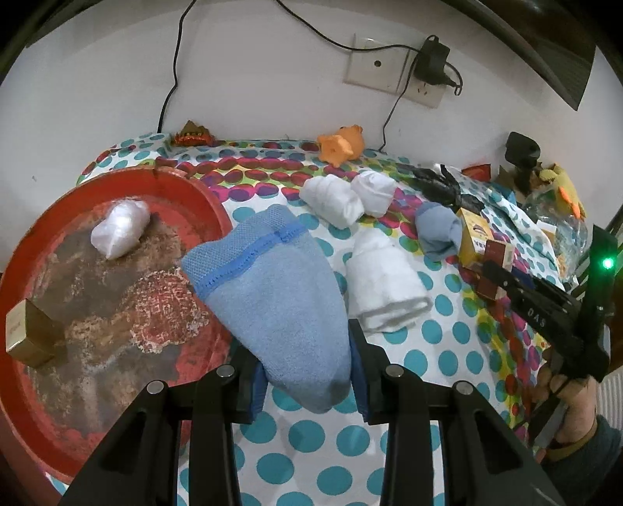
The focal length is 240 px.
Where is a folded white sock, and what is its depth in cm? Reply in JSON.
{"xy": [384, 285], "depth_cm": 16.3}
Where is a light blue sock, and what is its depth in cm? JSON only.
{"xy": [272, 292], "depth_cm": 9.1}
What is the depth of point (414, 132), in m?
0.353
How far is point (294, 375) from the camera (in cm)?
8.4
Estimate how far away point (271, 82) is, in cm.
27.4
